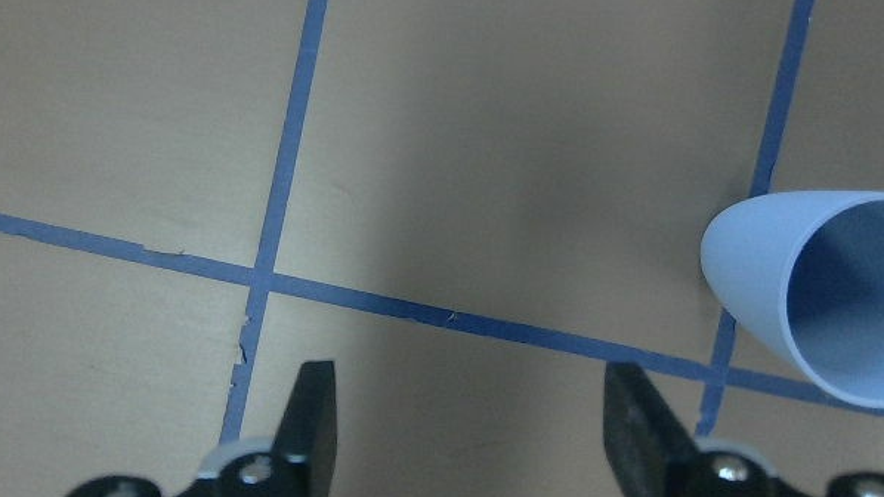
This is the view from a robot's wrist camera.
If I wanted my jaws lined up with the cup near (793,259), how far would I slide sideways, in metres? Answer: The left-right offset of the cup near (793,259) with respect to the end effector is 0.125 metres to the right.
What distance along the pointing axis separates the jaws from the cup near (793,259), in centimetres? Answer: Ignoring sideways offset, the cup near (793,259) is ahead of the fingertips along the approach axis by 9.2 centimetres.
